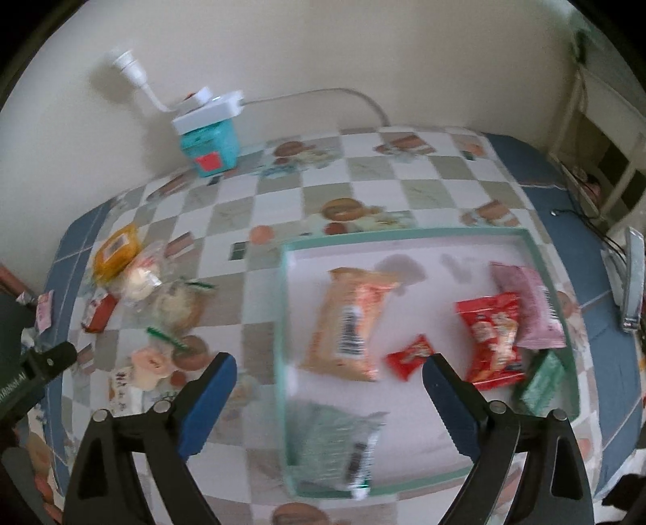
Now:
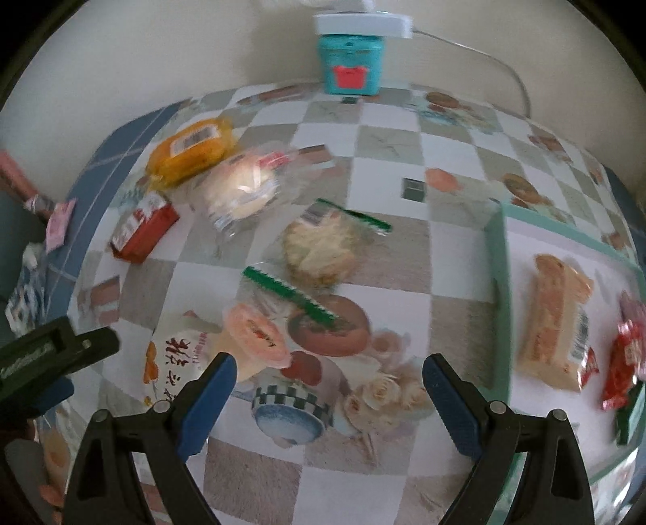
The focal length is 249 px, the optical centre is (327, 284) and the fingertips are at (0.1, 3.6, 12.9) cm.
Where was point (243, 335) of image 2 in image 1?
[141, 363]
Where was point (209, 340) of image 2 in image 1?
[135, 369]
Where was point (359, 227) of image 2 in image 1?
[194, 292]
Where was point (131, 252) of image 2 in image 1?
[94, 327]
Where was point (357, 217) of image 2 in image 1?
[194, 285]
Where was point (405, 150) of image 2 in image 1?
[239, 217]
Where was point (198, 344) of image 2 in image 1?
[130, 372]
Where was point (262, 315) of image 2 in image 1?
[158, 352]
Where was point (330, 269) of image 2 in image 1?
[180, 321]
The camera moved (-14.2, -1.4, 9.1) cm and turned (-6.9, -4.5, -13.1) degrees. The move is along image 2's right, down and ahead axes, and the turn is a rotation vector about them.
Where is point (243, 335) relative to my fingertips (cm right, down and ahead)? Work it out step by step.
Same point in image 1: (141, 363)
Lens distortion: too large to triangulate
Estimated depth: about 12.3 cm
Right of the camera: about -4.4 cm
Down from the camera: about 2.7 cm
From the fingertips = (right, down, depth) - fingertips = (-4.4, 2.7, 12.3) - (0.1, 3.6, 12.9) = (-4.5, -0.9, -0.6) cm
Would closing now pinch that exact spot? maybe
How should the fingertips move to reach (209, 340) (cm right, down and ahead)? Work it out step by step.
Same point in image 1: (135, 369)
Lens distortion: too large to triangulate
Estimated depth: about 14.1 cm
Right of the camera: about -7.4 cm
Down from the camera: about 3.5 cm
From the fingertips = (right, down, depth) - fingertips = (-7.4, 3.5, 14.1) - (0.1, 3.6, 12.9) = (-7.5, -0.1, 1.2) cm
Would closing now pinch that exact spot? no
